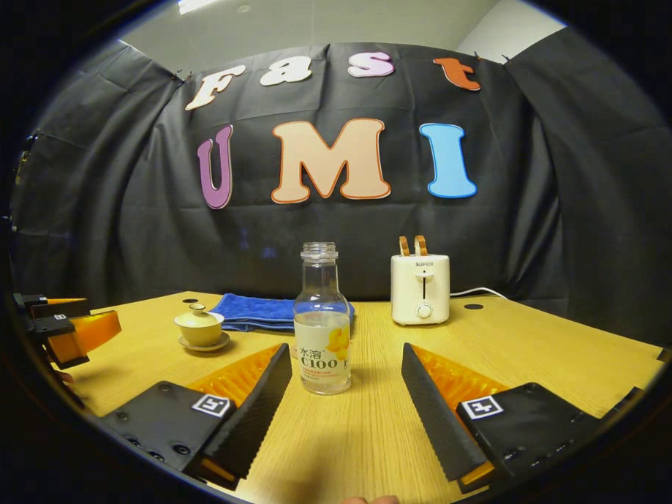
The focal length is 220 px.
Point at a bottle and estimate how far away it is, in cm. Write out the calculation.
Location: (321, 307)
Edges: (294, 319), (349, 317)
Apparent size = √((349 - 294)² + (319 - 317)²) = 55 px
Actual size ≈ 5.6 cm
Depth = focal length · actual size / apparent size = 220 · 5.6 / 55 = 22.4 cm
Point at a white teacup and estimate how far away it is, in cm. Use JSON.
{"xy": [197, 323], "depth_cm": 26.8}
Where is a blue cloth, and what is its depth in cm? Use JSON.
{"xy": [259, 316], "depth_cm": 41.4}
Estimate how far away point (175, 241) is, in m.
0.62
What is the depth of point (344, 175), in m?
0.61
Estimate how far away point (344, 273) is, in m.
0.67
